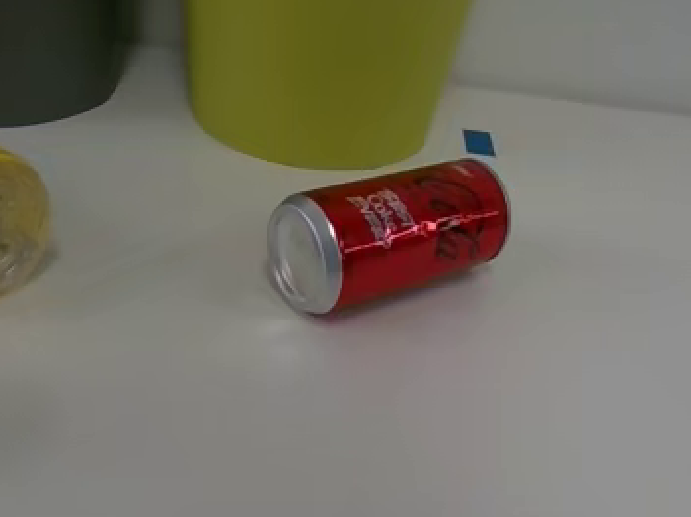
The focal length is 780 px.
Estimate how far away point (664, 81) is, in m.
0.589
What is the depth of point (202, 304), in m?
0.342
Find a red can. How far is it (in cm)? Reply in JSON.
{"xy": [318, 253], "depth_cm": 31.5}
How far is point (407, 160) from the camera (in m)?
0.481
